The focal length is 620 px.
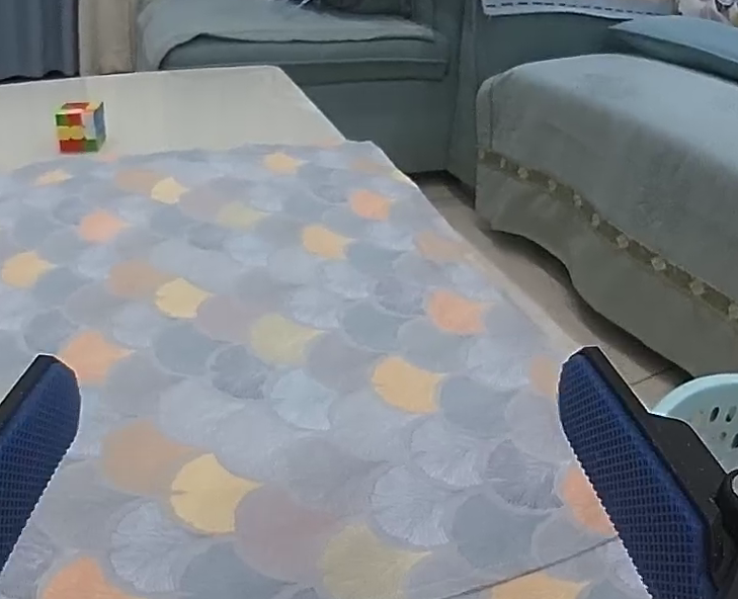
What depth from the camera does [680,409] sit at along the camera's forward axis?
488mm

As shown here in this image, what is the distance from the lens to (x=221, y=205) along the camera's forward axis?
23.58 inches

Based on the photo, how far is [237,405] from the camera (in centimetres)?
37.2

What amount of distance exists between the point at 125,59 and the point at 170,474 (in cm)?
216.8

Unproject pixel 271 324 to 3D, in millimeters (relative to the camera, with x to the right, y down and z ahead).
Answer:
(-69, 19, 447)

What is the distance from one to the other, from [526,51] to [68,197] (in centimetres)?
109.0

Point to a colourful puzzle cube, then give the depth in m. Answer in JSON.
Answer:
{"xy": [79, 125], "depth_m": 0.717}

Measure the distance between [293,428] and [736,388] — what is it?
1.336ft

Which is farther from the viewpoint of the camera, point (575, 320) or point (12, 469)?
point (575, 320)

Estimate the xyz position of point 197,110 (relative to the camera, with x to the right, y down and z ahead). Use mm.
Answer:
(-265, -288, 908)

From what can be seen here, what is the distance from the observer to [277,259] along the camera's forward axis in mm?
524

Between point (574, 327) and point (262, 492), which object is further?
point (574, 327)

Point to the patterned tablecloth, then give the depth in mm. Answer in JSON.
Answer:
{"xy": [219, 380], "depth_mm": 390}

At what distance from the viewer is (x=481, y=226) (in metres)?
1.47

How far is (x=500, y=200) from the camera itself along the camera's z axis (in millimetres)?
1368

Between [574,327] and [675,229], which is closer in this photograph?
[675,229]

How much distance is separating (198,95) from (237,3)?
0.82 m

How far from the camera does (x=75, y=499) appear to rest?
0.963ft

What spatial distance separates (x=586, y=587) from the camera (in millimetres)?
269
